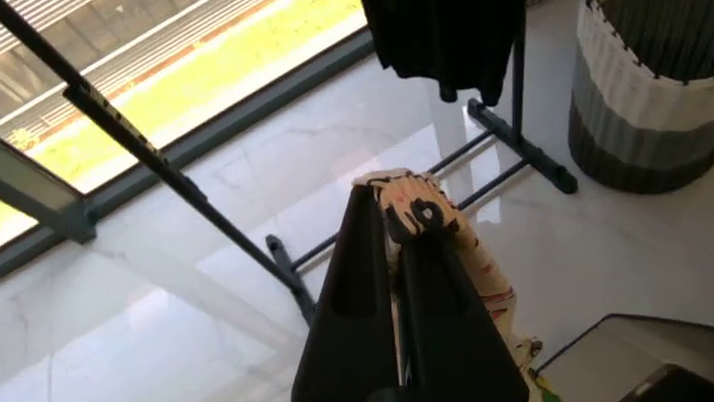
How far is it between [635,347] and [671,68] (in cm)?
67.6

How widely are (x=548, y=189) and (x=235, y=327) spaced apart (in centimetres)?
88.4

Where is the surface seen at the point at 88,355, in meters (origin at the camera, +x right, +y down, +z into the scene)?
(-0.738, 0.425, 1.131)

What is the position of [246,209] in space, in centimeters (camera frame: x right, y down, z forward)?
(-33.8, 2.8, 127.7)

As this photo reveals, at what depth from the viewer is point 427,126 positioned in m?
1.264

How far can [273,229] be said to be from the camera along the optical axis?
1222mm

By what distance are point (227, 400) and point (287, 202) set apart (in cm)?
55.1

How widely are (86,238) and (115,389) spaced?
489mm

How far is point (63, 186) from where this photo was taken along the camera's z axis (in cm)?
118.5

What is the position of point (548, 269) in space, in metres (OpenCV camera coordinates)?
(0.452, 0.162, 0.991)

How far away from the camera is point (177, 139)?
4.614 ft

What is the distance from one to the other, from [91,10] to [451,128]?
1.009 metres

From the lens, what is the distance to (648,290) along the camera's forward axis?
907mm

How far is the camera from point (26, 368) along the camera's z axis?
116.0 cm

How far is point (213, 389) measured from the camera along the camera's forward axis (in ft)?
3.296

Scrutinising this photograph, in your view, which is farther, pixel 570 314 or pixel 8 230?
pixel 8 230

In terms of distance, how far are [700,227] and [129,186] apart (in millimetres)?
1568

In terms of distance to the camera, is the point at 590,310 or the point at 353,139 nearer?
the point at 590,310

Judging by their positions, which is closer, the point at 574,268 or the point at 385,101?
the point at 574,268

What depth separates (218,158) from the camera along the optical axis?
1.402 m

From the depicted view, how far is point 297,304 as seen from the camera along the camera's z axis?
1.062 meters
